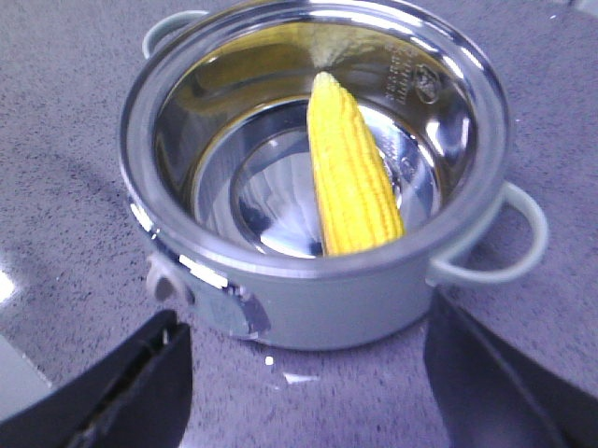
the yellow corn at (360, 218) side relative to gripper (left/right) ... right
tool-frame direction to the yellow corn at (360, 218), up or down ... down
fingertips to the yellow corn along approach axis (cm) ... 16
